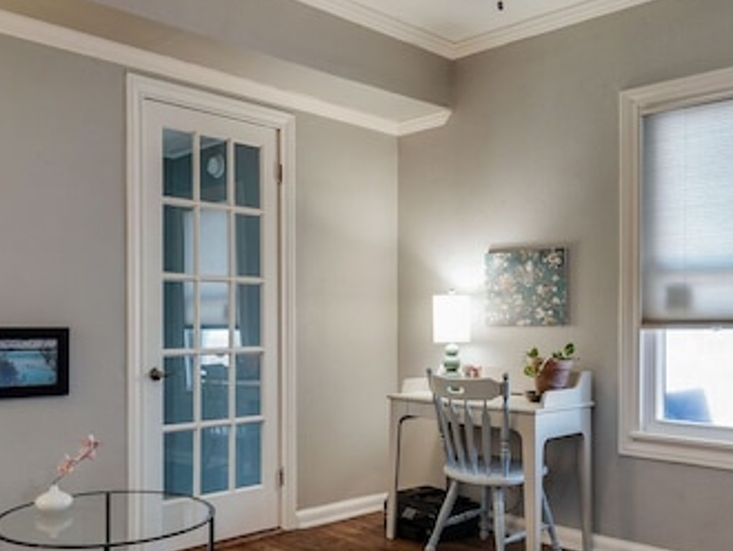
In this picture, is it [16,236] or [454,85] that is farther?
[454,85]

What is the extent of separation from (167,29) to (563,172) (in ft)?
6.48

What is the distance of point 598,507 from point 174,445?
207cm

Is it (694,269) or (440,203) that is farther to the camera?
(440,203)

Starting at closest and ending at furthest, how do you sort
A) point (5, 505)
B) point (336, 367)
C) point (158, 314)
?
point (5, 505), point (158, 314), point (336, 367)

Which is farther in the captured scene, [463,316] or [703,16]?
[463,316]

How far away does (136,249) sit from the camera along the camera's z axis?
3454 mm

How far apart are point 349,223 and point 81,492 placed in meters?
2.06

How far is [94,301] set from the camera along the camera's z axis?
331 centimetres

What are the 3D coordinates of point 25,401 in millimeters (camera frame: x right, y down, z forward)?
(-1407, 522, 3079)

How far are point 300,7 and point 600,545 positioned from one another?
2916mm

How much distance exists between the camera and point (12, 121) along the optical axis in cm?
313

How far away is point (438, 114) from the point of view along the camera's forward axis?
4391mm

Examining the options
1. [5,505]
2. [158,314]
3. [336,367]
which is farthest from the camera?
[336,367]

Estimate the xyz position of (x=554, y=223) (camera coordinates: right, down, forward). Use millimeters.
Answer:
(948, -256, 3834)

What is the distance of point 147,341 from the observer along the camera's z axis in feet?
11.5

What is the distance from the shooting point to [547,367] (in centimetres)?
349

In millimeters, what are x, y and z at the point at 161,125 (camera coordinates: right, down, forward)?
(-967, -697, 3597)

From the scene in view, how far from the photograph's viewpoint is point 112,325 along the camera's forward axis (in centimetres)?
337

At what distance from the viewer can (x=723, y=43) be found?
10.9 ft

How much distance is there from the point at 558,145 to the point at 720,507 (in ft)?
6.10

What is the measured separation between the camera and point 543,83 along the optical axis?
12.9 ft

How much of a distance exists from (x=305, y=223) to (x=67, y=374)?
1535 millimetres
